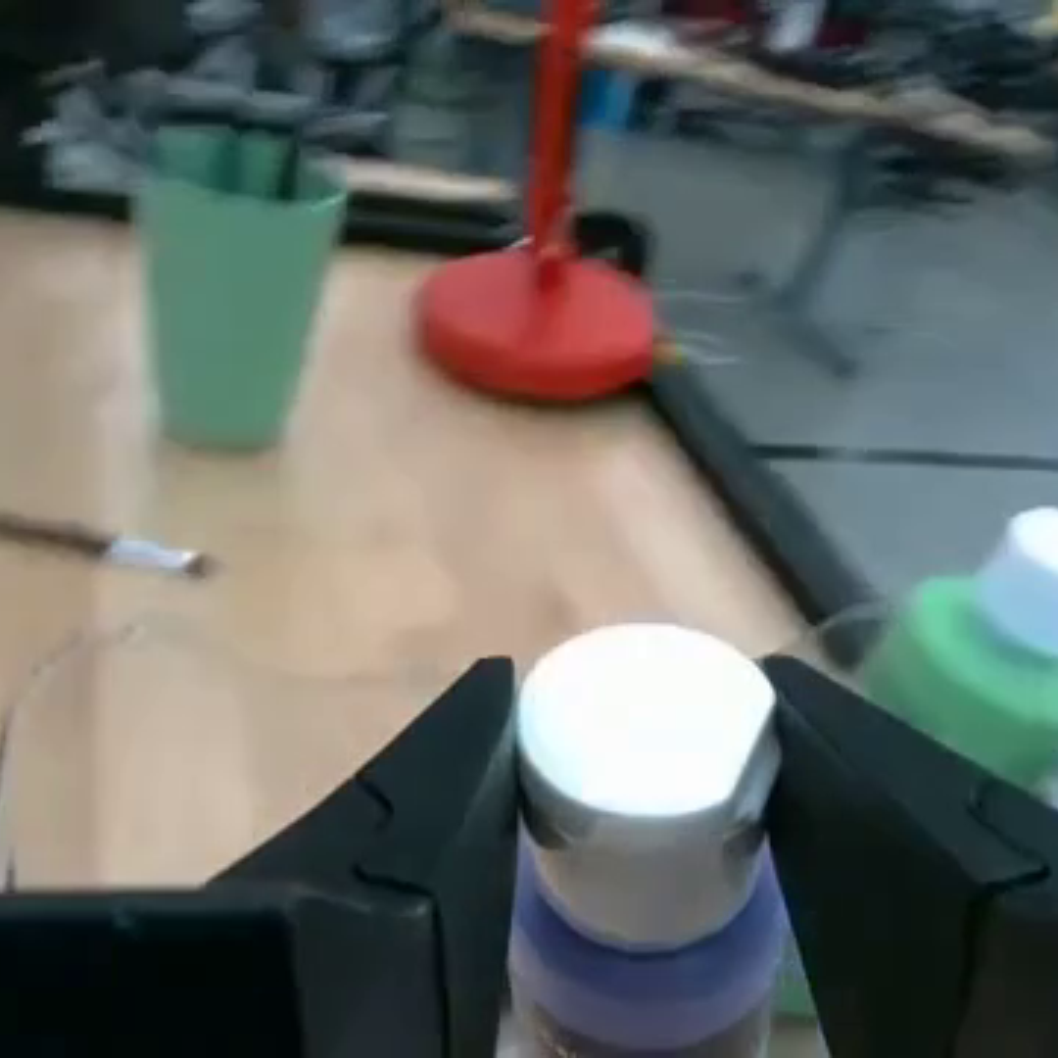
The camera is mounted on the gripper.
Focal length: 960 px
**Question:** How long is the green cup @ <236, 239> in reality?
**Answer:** 139 millimetres

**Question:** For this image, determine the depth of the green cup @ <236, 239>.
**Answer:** 377 millimetres

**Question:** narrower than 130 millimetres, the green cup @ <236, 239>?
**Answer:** yes

